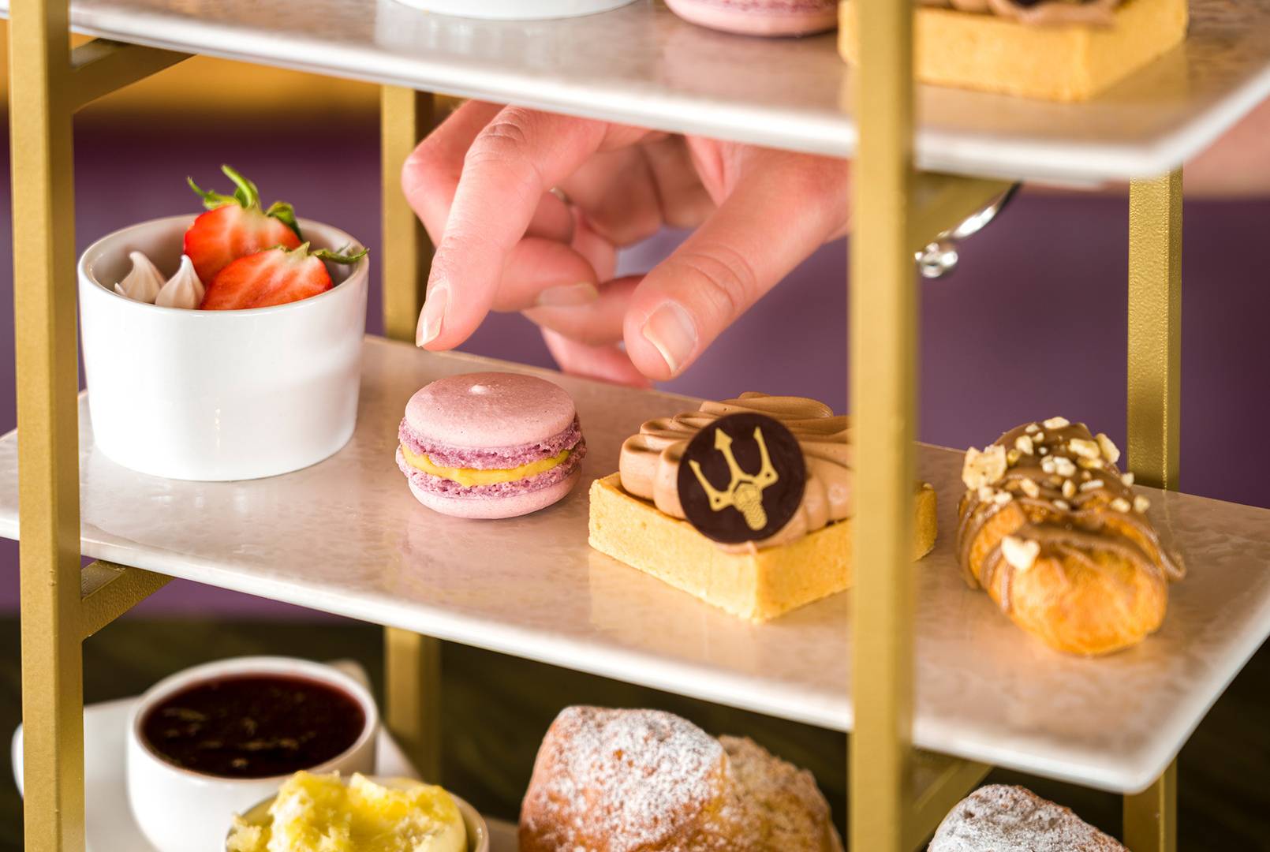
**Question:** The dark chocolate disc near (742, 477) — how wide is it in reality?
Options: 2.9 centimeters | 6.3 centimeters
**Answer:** 2.9 centimeters

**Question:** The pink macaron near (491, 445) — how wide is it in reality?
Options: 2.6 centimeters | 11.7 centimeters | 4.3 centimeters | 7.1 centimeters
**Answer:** 4.3 centimeters

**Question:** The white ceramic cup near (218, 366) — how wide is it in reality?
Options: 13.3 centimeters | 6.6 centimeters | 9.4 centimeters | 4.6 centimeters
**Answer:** 6.6 centimeters

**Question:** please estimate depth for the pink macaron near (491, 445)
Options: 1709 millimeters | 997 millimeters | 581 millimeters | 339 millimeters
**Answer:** 581 millimeters

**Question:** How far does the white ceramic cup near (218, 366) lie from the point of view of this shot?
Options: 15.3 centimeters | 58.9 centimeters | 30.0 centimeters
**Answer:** 58.9 centimeters

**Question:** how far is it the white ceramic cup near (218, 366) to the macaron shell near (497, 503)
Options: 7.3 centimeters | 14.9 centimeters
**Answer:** 7.3 centimeters

